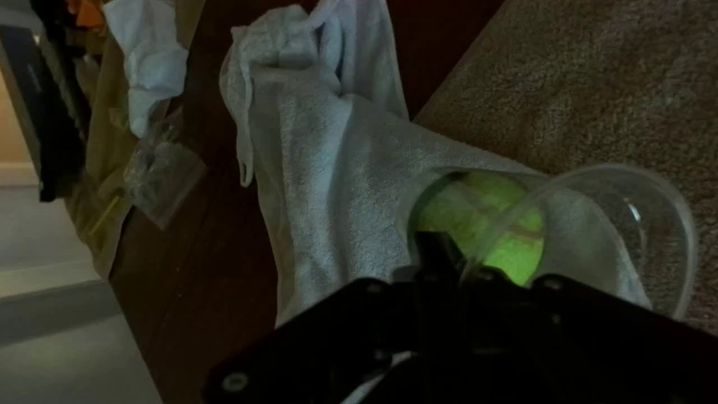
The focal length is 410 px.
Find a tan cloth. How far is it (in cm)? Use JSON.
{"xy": [576, 88], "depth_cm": 25.8}
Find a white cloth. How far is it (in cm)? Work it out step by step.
Pixel: (141, 18)
Edge pixels: (124, 69), (187, 55)
Size in the image = √((187 - 124)² + (69 - 55)²) = 65 px
True size ≈ 9.1 cm
Depth = focal length · true size / size in the image = 410 · 9.1 / 65 = 57.4 cm
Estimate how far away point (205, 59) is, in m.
0.528
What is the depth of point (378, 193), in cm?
34.3
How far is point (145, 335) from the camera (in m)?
0.735
